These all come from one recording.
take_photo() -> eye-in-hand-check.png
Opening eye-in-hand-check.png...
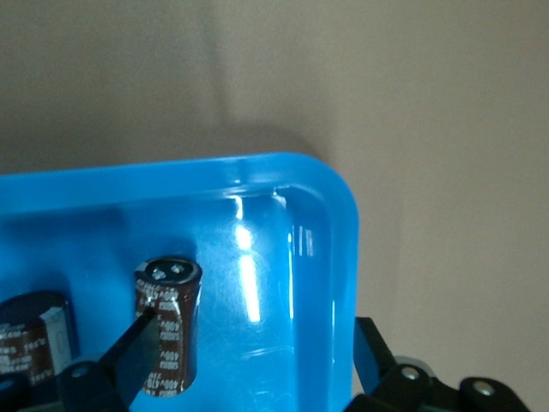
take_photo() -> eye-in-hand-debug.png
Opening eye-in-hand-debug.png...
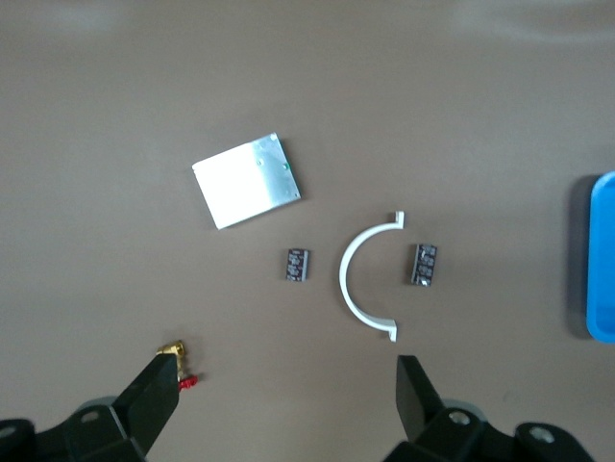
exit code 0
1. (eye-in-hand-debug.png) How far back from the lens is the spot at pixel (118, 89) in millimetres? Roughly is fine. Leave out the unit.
559
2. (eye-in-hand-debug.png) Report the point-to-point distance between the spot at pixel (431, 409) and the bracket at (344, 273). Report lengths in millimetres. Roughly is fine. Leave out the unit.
456
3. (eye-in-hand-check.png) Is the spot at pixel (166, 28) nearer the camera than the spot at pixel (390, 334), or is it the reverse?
spot at pixel (166, 28)
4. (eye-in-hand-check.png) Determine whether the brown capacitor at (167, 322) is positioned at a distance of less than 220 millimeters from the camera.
Yes.
